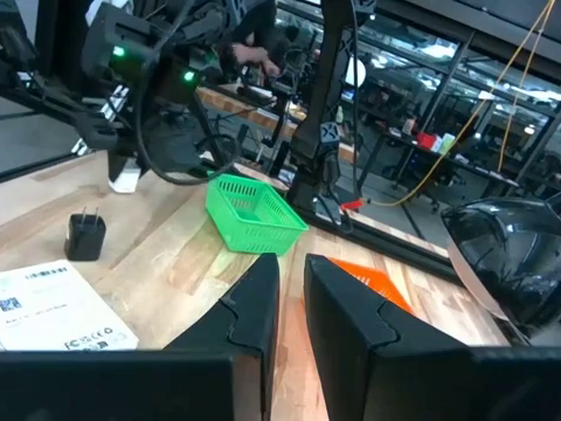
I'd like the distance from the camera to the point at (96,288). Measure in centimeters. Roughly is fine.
From where the picture was taken, the point at (96,288) is about 35 cm away.
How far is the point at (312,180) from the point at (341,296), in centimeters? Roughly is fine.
Measured point to point, the point at (312,180) and the point at (341,296) are 61 cm apart.
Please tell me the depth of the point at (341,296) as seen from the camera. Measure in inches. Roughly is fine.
The range from the camera to the point at (341,296) is 3 in.
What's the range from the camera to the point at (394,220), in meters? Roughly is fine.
The z-distance from the camera to the point at (394,220) is 3.27 m.
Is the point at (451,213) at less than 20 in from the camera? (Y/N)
Y.
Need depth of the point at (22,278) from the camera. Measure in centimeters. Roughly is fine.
The camera sees the point at (22,278) at a depth of 30 cm.
